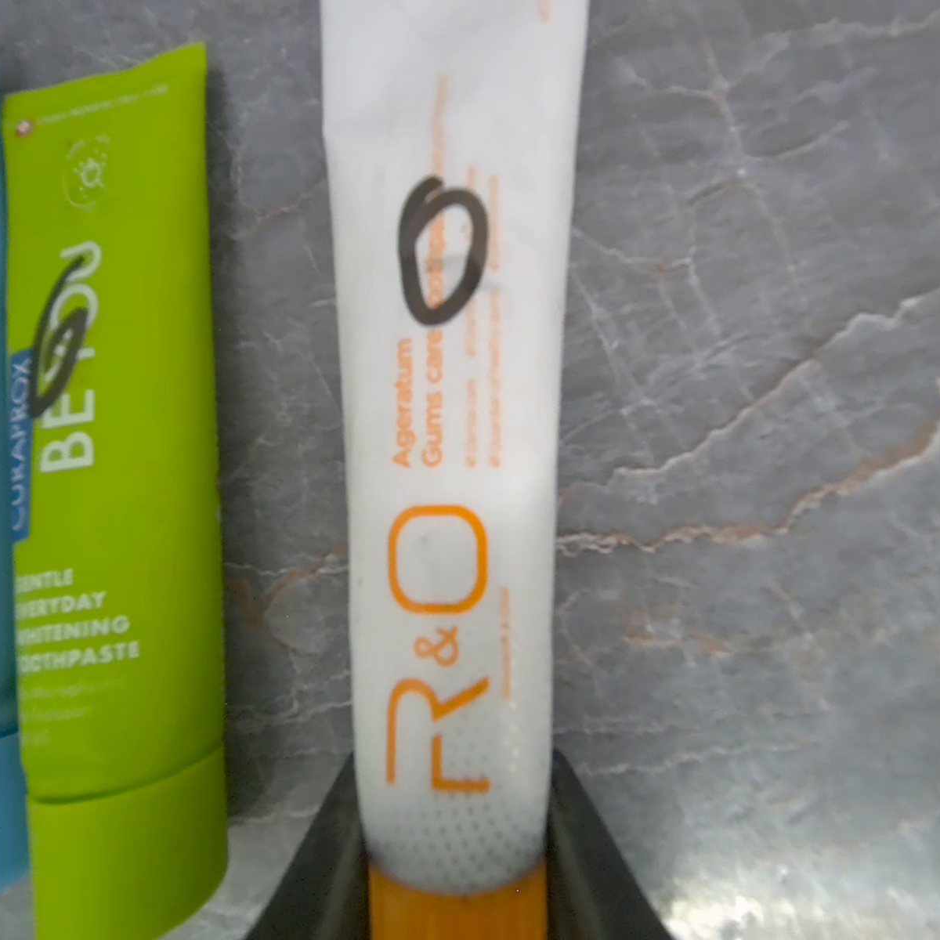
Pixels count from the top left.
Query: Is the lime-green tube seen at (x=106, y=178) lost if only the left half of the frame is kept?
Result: no
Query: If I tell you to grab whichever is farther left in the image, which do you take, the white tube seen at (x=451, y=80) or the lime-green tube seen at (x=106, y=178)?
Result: the lime-green tube
